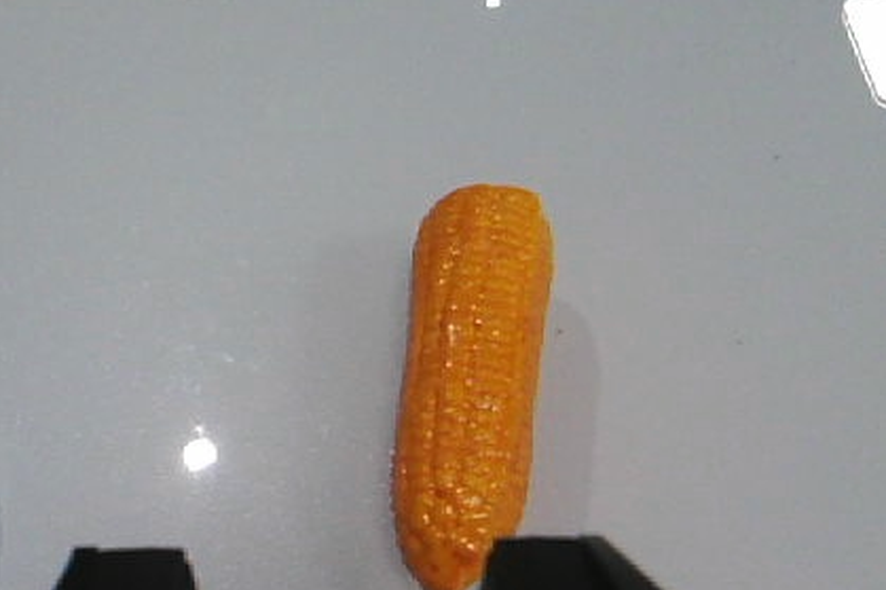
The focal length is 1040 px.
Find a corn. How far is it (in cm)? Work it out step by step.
Position in the image: (483, 246)
Endpoints: (403, 386), (533, 399)
Apparent size = √((533 − 403)² + (399 − 386)²) = 131 px
Real size ≈ 3.7 cm
Depth = focal length × real size ÷ apparent size = 1040 × 3.7 ÷ 131 = 29.4 cm
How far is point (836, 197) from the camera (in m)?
0.36
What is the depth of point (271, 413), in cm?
34.5
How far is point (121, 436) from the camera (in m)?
0.35
